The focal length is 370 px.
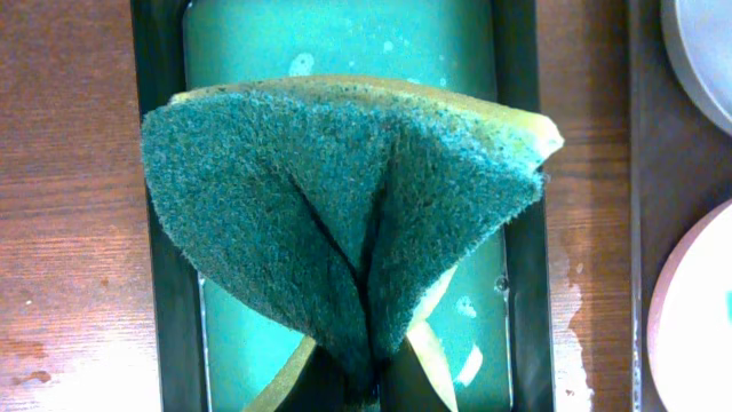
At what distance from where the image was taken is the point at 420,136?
0.062 m

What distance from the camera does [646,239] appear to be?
0.218 metres

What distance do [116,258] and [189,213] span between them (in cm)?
18.5

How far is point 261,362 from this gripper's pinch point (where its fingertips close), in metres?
0.141

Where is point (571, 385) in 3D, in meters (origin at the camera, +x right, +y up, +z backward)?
(0.123, -0.107, -0.221)

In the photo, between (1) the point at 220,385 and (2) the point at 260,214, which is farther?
(1) the point at 220,385

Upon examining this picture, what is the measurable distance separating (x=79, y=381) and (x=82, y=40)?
198 millimetres

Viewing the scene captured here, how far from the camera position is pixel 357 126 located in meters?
0.062

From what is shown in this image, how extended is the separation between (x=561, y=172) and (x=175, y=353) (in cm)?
23.2

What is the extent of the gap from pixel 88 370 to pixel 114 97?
15.9cm

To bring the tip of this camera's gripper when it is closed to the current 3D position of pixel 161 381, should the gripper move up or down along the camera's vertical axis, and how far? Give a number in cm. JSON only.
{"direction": "down", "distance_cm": 4.8}

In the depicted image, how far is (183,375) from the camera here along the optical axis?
188 mm

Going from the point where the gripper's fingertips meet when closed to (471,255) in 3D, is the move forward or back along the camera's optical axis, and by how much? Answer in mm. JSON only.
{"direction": "forward", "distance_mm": 116}

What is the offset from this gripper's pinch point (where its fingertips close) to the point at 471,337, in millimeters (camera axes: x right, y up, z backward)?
(61, -41, -117)

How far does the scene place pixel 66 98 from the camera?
21.2 centimetres

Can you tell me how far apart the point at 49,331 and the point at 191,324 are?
9.2 cm

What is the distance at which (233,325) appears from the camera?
0.211 metres

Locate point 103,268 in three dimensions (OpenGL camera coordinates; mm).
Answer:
(-153, -36, -214)

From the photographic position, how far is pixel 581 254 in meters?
0.220

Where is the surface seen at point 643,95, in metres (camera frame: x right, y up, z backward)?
(0.163, 0.066, -0.217)

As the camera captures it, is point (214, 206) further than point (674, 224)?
No

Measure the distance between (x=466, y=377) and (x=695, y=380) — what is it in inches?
5.44

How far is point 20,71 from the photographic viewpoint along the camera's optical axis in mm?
212

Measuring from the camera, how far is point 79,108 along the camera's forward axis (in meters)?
0.212
